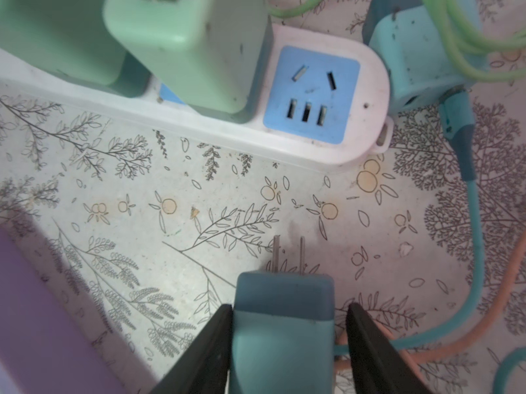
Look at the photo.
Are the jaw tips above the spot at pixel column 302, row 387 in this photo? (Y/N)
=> Y.
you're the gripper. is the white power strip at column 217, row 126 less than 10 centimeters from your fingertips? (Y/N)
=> Y.
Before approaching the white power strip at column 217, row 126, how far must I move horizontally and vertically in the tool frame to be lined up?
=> Left: 3.2 centimeters, up: 7.0 centimeters.
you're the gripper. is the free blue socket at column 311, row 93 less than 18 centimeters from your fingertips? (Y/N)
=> Y.
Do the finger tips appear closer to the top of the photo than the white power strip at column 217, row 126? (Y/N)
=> N.
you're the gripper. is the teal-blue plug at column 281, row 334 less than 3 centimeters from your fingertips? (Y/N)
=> Y.
